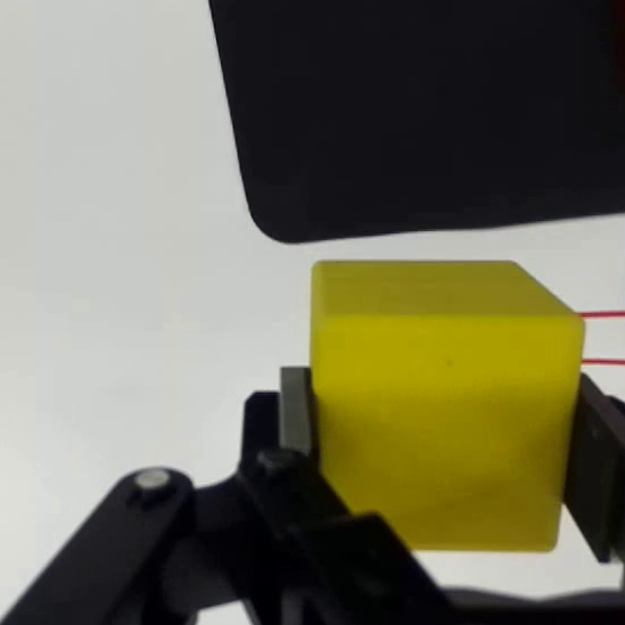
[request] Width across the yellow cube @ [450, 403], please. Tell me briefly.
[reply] The yellow cube @ [450, 403] is approximately 4.8cm in width.
